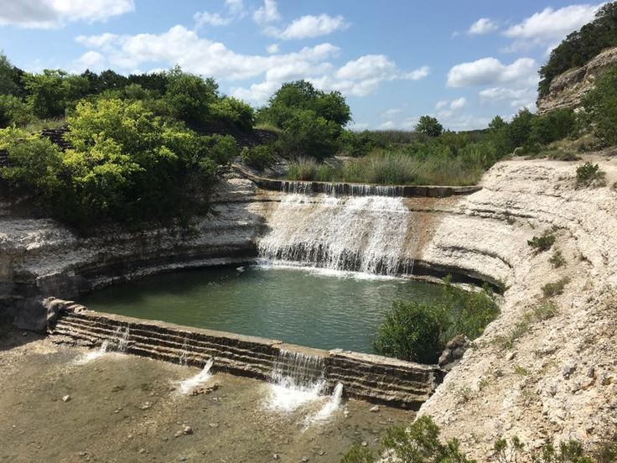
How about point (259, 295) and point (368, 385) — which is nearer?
point (368, 385)

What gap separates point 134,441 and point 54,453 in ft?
4.17

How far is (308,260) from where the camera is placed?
66.2ft

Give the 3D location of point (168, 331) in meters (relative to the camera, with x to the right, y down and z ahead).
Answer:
(-3.44, 2.45, 11.93)

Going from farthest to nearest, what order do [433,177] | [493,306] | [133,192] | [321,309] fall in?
1. [433,177]
2. [133,192]
3. [321,309]
4. [493,306]

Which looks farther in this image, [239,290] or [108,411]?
[239,290]

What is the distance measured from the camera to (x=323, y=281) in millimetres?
18000

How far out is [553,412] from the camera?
5.93m

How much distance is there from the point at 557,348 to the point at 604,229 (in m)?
6.38

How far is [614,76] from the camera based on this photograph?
21.9 meters

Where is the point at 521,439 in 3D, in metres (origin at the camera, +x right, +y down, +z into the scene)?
(2.49, 2.44, 5.71)

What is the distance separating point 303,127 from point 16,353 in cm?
2586

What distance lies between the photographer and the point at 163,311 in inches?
587

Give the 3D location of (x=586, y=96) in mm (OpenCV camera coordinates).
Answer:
(12906, -6249, 22625)

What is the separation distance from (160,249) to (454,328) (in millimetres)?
12741

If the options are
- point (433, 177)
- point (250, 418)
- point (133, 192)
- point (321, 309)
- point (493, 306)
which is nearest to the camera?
point (250, 418)

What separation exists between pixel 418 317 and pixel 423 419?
513 centimetres

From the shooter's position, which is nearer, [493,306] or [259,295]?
[493,306]

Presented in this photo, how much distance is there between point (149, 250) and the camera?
19.5 m

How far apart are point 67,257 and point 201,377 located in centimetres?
869

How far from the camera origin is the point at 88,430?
28.9 feet

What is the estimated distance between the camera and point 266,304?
15430 millimetres

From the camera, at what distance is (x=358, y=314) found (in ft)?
47.2
